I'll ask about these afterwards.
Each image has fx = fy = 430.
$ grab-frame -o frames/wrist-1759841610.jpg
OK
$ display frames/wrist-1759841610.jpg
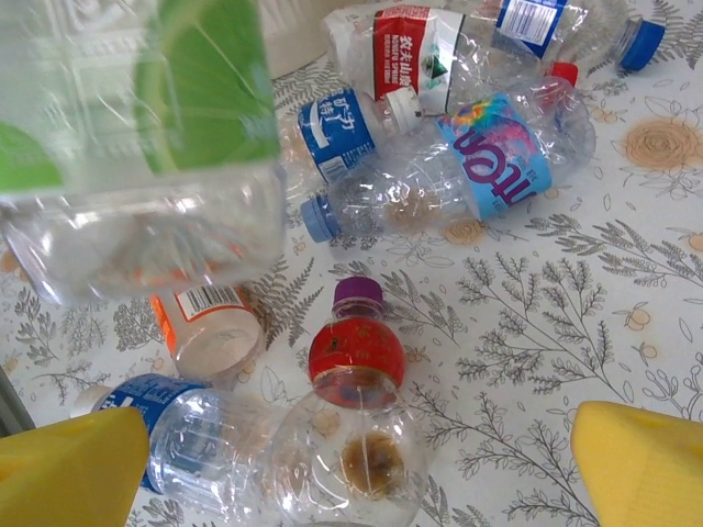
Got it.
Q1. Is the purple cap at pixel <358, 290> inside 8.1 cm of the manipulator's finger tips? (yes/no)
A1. No.

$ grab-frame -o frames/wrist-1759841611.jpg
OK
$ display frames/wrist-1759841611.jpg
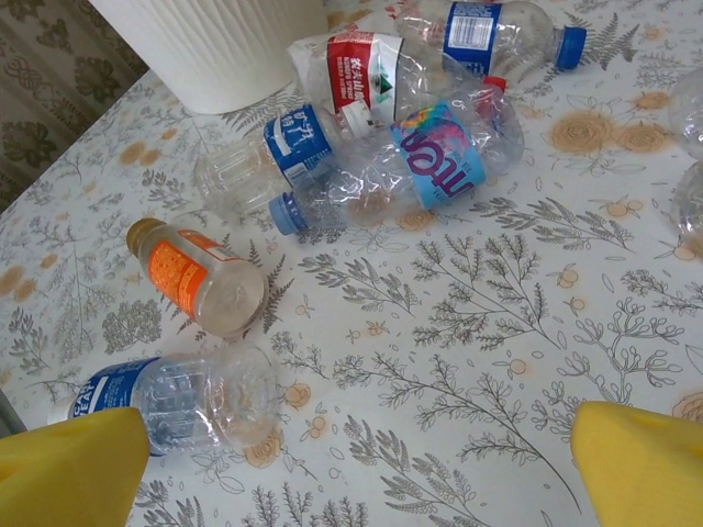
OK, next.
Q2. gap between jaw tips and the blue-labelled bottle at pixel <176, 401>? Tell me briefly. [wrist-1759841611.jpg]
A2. The blue-labelled bottle at pixel <176, 401> is 19.7 cm away.

